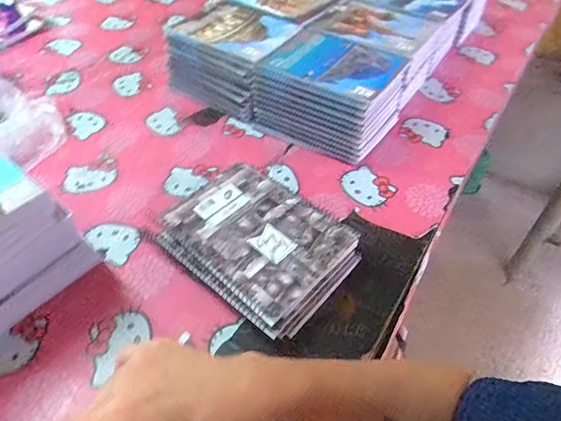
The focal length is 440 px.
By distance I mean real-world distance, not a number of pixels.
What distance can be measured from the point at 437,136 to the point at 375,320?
37.8 centimetres

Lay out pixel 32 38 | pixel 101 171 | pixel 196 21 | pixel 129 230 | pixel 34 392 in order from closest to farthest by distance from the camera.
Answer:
pixel 34 392
pixel 129 230
pixel 101 171
pixel 196 21
pixel 32 38

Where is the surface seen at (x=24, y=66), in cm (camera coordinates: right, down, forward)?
(-53.5, -30.1, 89.8)

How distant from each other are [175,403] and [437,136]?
64.7 cm

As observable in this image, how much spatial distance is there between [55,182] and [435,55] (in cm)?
73.7

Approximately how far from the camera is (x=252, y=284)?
19.07 inches

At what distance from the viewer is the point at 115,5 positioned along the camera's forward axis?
3.714ft

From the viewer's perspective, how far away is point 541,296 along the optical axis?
1.687 metres

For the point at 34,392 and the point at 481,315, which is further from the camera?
the point at 481,315

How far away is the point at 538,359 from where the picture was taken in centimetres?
148.2

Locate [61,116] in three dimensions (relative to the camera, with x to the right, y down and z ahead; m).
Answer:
(-0.397, -0.171, 0.782)

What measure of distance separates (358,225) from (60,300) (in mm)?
399

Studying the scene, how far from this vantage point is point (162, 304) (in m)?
0.533

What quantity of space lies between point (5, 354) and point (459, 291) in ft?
5.346

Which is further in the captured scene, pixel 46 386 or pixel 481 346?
pixel 481 346

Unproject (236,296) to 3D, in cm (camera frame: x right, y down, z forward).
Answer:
(-4.9, 9.4, 48.3)

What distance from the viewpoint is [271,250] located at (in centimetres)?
51.4

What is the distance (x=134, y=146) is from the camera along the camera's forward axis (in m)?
0.733

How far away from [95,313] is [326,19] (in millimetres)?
628

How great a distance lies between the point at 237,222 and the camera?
1.784 ft

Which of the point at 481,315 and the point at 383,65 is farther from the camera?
the point at 481,315

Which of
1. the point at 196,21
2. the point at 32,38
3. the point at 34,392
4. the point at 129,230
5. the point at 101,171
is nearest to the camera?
the point at 34,392

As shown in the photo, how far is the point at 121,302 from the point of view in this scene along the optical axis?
20.99 inches
